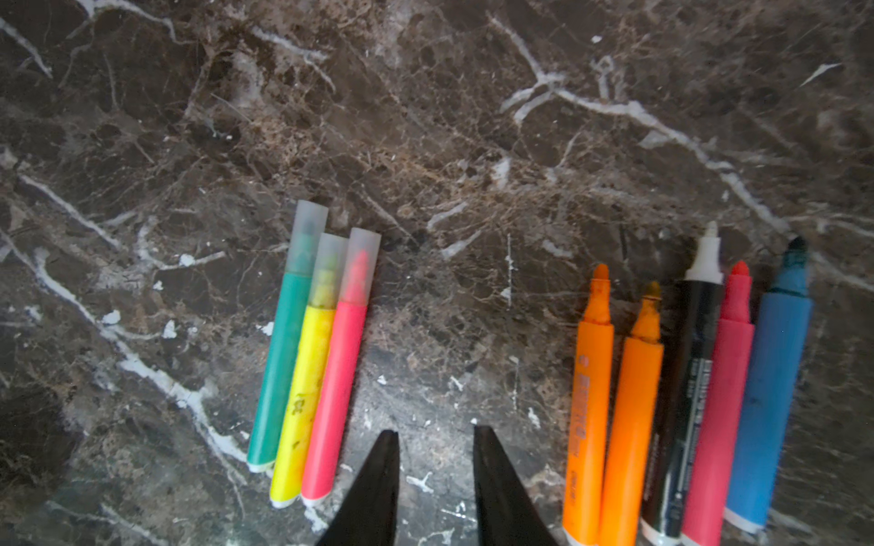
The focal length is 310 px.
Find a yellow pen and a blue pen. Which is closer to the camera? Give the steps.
Yellow pen: pixel (314, 346), depth ≈ 15.3 cm
Blue pen: pixel (784, 311), depth ≈ 13.3 cm
Depths: 13.3 < 15.3
Closer to the camera: blue pen
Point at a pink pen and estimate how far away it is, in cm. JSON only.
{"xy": [329, 423], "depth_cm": 15.3}
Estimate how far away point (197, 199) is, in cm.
17.6
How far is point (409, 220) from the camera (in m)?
0.16
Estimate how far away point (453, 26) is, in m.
0.16
